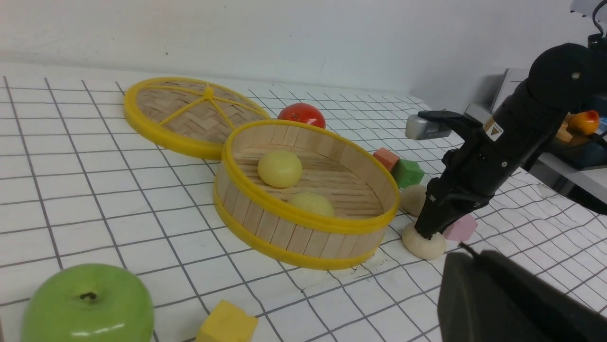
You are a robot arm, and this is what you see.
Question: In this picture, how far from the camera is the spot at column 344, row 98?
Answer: 968 millimeters

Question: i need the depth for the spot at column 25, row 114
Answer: 505 millimeters

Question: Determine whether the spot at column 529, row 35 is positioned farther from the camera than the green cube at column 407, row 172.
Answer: yes

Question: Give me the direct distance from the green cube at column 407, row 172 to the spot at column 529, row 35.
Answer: 1007 millimeters

